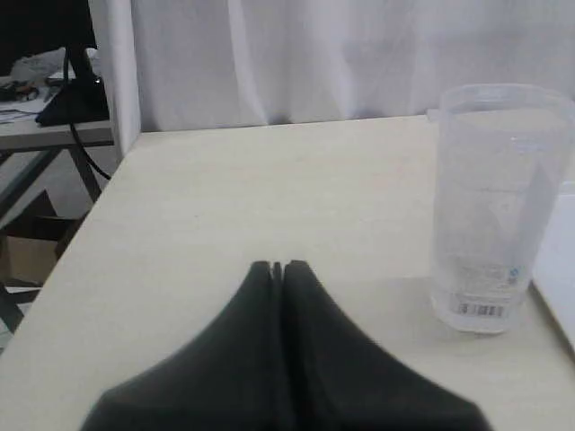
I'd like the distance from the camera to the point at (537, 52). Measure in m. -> The distance between the lens and the point at (537, 52) is 0.631 metres.
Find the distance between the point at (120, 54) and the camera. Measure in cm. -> The camera sees the point at (120, 54) at a depth of 60.2 centimetres.
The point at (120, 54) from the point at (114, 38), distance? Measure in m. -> The Euclidean distance from the point at (120, 54) to the point at (114, 38) measures 0.021 metres.
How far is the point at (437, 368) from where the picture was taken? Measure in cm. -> The point at (437, 368) is at a depth of 30.8 centimetres.
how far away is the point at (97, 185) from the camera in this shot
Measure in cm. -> Seen from the camera, the point at (97, 185) lies at a depth of 79.6 centimetres.
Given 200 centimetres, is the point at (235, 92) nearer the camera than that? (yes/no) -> yes
